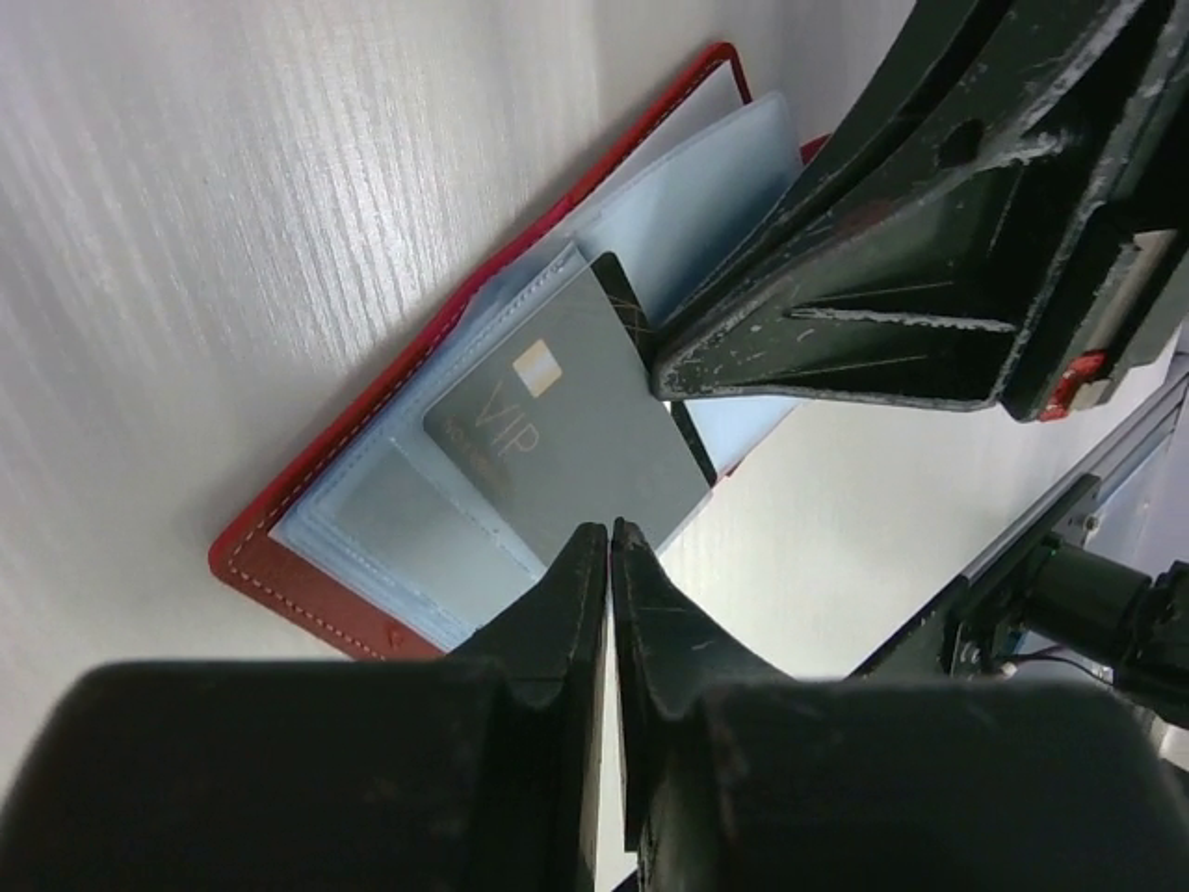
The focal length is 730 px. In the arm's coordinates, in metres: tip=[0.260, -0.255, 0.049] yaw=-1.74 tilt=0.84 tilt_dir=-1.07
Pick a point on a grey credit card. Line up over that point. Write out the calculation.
Grey credit card: at (554, 426)
Where the gripper would land: (532, 497)
Error right in the image ≈ 0.006 m
Error up in the image ≈ 0.016 m
Image right, in the arm's axes = (cos(yaw), sin(yaw)) = (cos(-1.74), sin(-1.74)) = (-0.168, -0.986)
Image up, in the arm's axes = (-sin(yaw), cos(yaw)) = (0.986, -0.168)
Move = error right · image right + error up · image up = 0.006 · (-0.168, -0.986) + 0.016 · (0.986, -0.168) = (0.015, -0.009) m
Target = tip + move = (0.260, -0.255) + (0.015, -0.009) = (0.275, -0.264) m
Distance to move = √(0.015² + (-0.009)²) = 0.017 m
Lined up before moving (within 0.02 m)? 0.017 < 0.02, so yes
